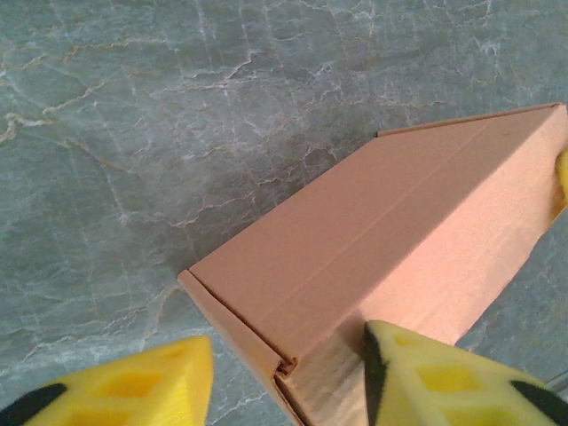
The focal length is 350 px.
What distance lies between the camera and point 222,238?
178mm

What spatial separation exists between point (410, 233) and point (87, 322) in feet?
0.454

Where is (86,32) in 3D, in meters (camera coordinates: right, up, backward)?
(-0.077, 0.073, -0.138)

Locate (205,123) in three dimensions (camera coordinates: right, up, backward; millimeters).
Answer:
(-36, 43, -167)

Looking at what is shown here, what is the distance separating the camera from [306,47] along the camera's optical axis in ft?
0.622

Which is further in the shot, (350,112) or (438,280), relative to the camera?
(350,112)

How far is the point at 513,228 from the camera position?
0.129 m

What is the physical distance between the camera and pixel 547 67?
31.8 cm

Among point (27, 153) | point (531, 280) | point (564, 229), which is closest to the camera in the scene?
point (27, 153)

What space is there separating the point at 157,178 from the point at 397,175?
10.8cm

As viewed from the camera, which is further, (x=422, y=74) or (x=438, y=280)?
(x=422, y=74)

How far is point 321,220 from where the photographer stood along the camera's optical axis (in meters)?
0.151

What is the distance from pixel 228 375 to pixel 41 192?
12.9 centimetres

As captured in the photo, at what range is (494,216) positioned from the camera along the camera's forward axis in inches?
4.82

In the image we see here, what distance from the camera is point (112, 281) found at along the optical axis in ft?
0.507

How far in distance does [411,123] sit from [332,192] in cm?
10.4

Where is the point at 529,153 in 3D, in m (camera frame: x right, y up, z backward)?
(0.092, 0.022, -0.128)

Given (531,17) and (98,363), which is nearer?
(98,363)

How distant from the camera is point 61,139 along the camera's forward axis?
0.139m

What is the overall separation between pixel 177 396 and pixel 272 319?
0.137 ft

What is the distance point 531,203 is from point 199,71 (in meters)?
0.151

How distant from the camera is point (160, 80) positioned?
0.506 feet

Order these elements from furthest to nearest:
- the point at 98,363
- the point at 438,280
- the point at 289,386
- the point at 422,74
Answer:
the point at 422,74 → the point at 98,363 → the point at 438,280 → the point at 289,386
